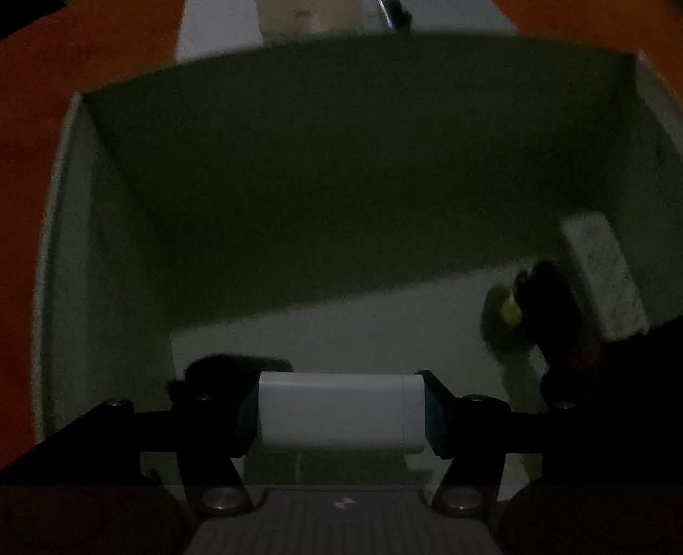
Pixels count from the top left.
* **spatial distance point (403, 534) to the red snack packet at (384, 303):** Can't see any red snack packet
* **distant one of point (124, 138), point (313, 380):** Point (124, 138)
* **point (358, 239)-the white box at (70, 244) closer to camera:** The white box at (70, 244)
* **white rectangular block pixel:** (339, 413)
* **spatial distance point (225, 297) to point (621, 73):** 0.308 meters
